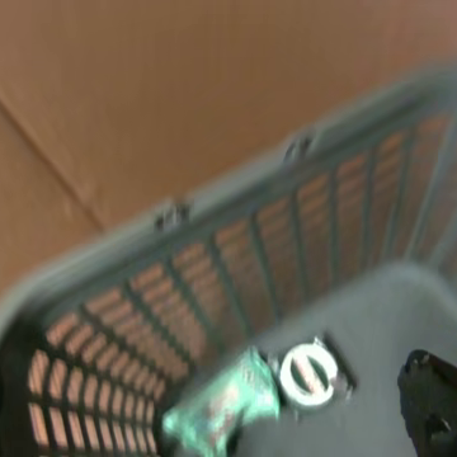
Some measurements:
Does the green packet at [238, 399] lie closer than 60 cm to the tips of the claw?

yes

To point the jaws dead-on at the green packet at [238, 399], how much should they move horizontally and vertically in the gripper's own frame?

4.2 cm to the right, 26.5 cm down

